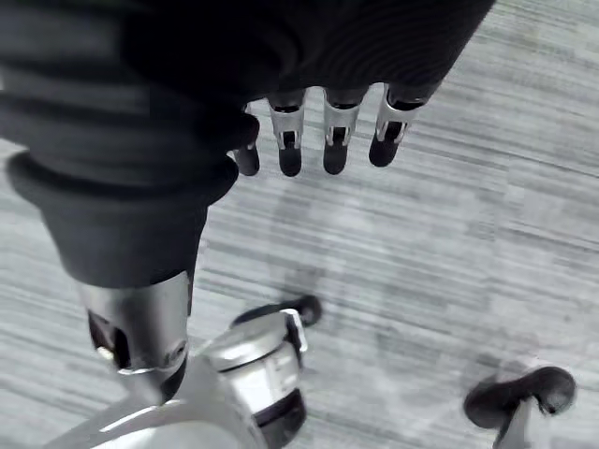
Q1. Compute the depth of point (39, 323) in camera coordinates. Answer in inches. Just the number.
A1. 23.4

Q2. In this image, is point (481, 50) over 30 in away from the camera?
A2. no

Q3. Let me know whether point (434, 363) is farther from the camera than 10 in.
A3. yes

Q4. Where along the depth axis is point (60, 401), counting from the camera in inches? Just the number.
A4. 23.0

